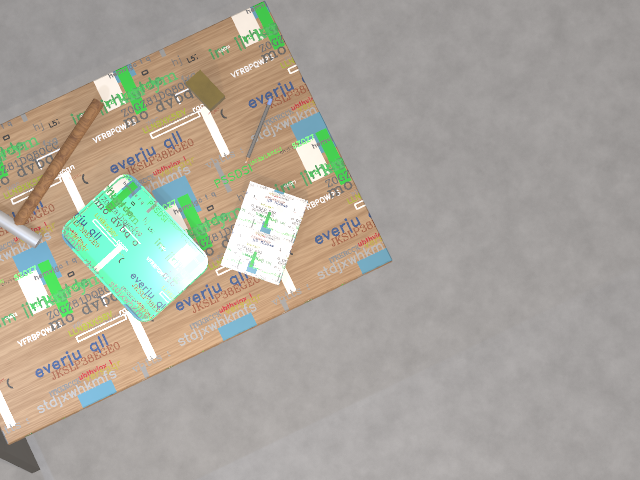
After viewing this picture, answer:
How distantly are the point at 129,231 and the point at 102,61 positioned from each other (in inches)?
33.12

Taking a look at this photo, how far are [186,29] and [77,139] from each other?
0.81 meters

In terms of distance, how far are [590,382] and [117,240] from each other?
4.043 feet

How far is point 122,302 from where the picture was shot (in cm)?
480.8

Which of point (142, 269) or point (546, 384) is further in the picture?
point (546, 384)

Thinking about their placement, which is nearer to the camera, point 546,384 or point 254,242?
point 254,242

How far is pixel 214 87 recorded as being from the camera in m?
4.87

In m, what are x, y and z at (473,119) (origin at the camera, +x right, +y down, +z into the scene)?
(0.348, -0.273, 5.573)

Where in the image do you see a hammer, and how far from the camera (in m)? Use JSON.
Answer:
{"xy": [48, 179], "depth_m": 4.840}

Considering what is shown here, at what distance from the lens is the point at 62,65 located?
18.316 ft

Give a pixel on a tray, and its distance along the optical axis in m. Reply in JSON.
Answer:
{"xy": [135, 248], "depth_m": 4.843}

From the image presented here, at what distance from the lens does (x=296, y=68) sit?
4902 millimetres

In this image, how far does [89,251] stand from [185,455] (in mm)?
781

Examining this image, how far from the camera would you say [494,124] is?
5.57 m

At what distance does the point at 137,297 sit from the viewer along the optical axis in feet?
15.84

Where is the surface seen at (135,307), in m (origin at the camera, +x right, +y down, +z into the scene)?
(-0.362, 0.132, 4.826)

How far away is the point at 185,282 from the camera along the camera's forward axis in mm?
4834

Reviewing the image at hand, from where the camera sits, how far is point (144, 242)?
4.84m

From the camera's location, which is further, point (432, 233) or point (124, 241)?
point (432, 233)
